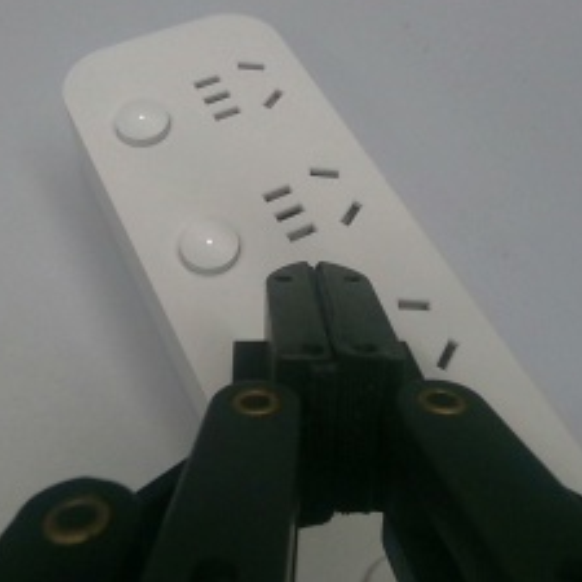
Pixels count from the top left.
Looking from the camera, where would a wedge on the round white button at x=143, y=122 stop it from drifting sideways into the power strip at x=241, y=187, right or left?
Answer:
Right
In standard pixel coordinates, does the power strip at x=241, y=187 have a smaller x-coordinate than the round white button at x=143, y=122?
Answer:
No
